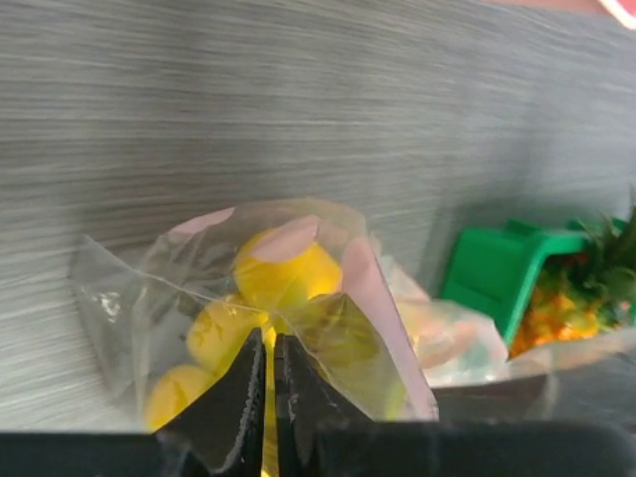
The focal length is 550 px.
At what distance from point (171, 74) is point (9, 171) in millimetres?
66

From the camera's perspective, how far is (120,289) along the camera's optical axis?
0.664ft

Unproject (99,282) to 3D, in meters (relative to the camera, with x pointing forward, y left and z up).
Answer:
(0.200, 0.083, -0.016)

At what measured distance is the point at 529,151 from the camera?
427 millimetres

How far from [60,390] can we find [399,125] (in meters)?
0.212

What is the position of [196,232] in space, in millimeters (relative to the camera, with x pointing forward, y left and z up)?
(219, 49, 2)

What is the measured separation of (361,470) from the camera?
32mm

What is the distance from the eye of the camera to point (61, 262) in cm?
19.0

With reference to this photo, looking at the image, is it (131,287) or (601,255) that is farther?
(601,255)

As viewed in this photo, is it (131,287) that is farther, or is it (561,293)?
(561,293)

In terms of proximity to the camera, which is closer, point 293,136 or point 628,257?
point 293,136

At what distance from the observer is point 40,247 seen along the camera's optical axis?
18.3 centimetres

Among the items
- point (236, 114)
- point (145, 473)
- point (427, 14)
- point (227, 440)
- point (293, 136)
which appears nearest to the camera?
point (145, 473)

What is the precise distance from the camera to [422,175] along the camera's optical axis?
33.5 centimetres

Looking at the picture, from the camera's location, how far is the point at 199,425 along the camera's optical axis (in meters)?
0.079

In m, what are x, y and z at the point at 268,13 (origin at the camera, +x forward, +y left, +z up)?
(0.219, 0.020, 0.089)

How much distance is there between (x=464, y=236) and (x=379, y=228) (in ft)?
0.305

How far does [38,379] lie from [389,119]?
0.209m

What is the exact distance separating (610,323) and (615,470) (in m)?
0.405

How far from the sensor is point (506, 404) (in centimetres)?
18.1

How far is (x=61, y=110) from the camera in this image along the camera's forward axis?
174mm

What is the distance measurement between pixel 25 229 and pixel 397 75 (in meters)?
0.195

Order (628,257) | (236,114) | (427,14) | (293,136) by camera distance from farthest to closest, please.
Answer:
(628,257) → (427,14) → (293,136) → (236,114)
